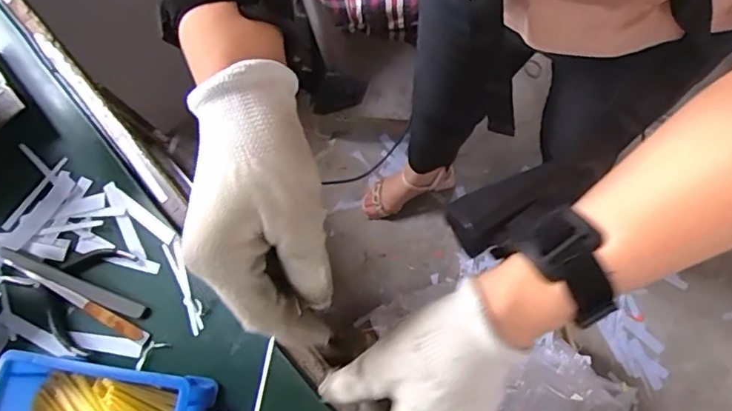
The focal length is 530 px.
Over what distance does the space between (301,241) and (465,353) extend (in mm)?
93

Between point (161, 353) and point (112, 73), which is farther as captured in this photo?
point (112, 73)

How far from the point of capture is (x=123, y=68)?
1.291 metres

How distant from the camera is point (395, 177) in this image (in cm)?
122.6

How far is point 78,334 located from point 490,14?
422 millimetres

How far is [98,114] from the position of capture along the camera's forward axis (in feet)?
1.728

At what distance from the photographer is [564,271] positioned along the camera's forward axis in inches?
9.36

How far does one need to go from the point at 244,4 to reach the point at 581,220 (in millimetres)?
188

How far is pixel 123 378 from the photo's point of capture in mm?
387

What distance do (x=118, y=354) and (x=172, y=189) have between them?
5.73 inches

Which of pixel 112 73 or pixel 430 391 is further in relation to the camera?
pixel 112 73

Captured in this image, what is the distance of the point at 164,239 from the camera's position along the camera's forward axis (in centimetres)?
46.0

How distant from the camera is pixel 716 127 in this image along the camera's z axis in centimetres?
23.0

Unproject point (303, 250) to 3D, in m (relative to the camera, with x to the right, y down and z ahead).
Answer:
(-0.027, 0.021, 0.243)

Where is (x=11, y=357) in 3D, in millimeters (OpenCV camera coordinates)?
(-252, 110, 400)

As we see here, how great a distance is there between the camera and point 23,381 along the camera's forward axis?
0.410m

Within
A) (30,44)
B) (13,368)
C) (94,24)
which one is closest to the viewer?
(13,368)

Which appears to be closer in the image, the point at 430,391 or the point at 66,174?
the point at 430,391

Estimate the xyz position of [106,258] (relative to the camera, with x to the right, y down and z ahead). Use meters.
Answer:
(-0.218, 0.045, 0.469)

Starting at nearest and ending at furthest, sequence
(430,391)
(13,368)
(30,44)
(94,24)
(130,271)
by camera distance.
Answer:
(430,391)
(13,368)
(130,271)
(30,44)
(94,24)

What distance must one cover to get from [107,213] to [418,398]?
0.348 meters

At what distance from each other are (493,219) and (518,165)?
1030 millimetres

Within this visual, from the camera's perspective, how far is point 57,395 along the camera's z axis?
0.418 m
